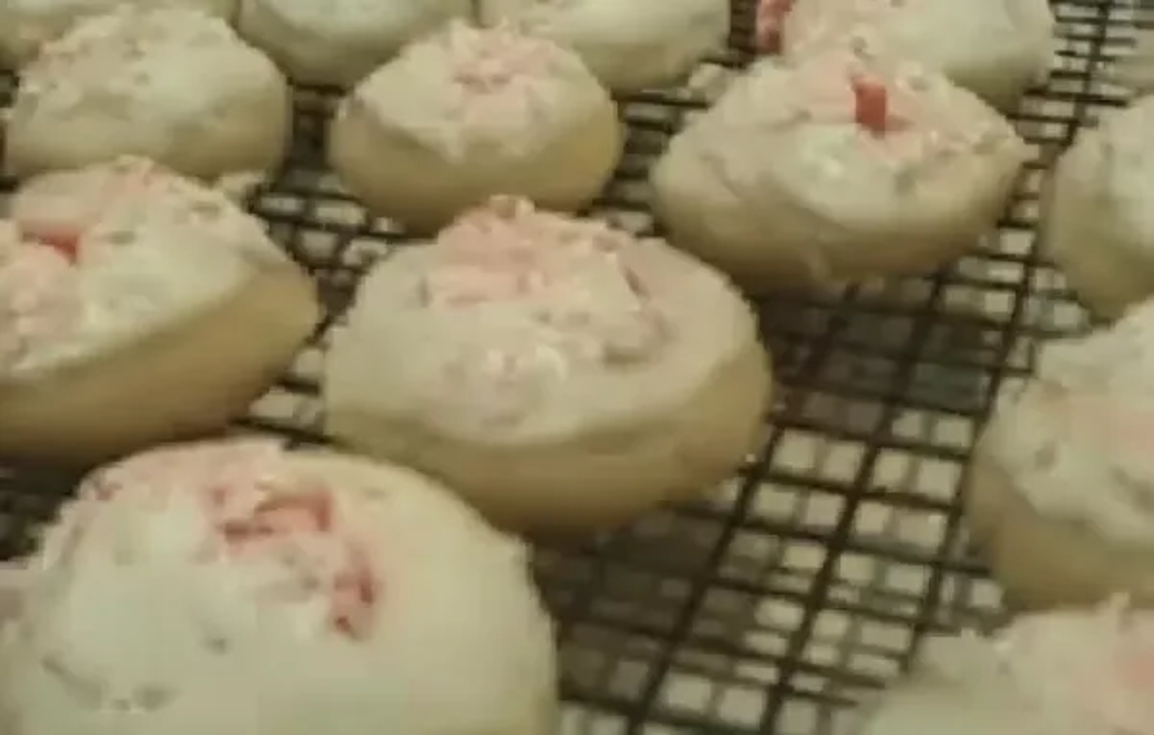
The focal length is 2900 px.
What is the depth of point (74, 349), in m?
0.392
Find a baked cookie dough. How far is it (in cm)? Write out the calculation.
Location: (549, 368)
Edges: (333, 345), (768, 391)
Apparent span = √((768 - 333)² + (391 - 345)²) = 437 px
True span ≈ 5.8 cm
Depth = focal length × true span / apparent span = 2900 × 5.8 / 437 = 38.5 cm
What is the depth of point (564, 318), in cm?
38.6
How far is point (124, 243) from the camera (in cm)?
40.6
